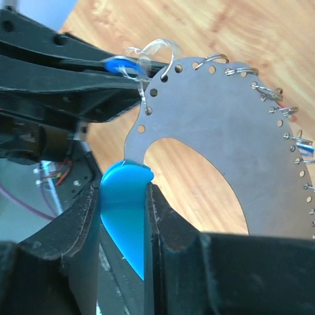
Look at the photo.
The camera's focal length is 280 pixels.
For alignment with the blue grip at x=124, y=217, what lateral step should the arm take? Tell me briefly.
Should be 8 millimetres to the right.
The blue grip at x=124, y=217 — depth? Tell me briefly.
146 millimetres from the camera.
